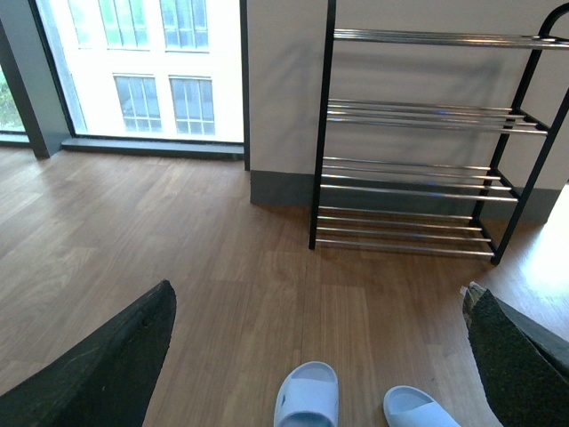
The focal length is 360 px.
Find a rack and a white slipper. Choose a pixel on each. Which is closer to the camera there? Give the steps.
Rack: pixel (348, 226), depth: about 102.6 cm
White slipper: pixel (307, 399), depth: about 57.1 cm
Compare the depths: 57.1 < 102.6
Closer to the camera: white slipper
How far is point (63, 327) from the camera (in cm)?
71.8
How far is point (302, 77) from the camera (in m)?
0.883
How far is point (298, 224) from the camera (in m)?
1.029
